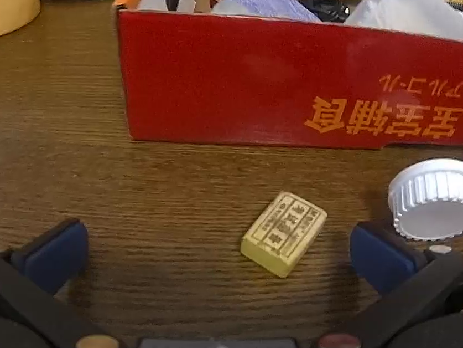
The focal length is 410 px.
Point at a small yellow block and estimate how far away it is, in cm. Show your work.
Pixel: (284, 233)
Edge pixels: (258, 216), (308, 249)
Span in the image = √((308 − 258)² + (249 − 216)²) = 60 px
Actual span ≈ 2.2 cm
Distance from the camera = focal length × actual span ÷ span in the image = 410 × 2.2 ÷ 60 = 15.0 cm
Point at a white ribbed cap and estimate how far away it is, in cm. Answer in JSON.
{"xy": [435, 200], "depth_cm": 13.5}
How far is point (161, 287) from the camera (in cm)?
14.0
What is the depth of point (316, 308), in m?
0.134
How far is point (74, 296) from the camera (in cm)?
13.3
